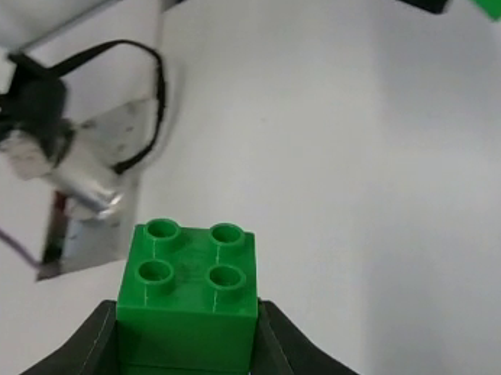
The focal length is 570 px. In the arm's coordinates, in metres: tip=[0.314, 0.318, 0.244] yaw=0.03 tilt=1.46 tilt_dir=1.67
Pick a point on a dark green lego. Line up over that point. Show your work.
Dark green lego: at (188, 293)
Going straight down, the gripper lands at: (186, 316)
Offset right in the picture ≈ 0.012 m
Offset up in the picture ≈ -0.004 m
Picture right, in the arm's axes = (cos(yaw), sin(yaw)) = (cos(0.03), sin(0.03)) = (1.000, 0.030)
Picture up, in the arm's axes = (-sin(yaw), cos(yaw)) = (-0.030, 1.000)
Move = offset right × picture right + offset up × picture up = 0.012 × (1.000, 0.030) + (-0.004) × (-0.030, 1.000) = (0.012, -0.004) m
Target = tip + move = (0.314, 0.318) + (0.012, -0.004) = (0.326, 0.314) m
Distance to move = √(0.012² + (-0.004)²) = 0.013 m
Lined up already (within 0.02 m)? 0.013 < 0.02, so yes
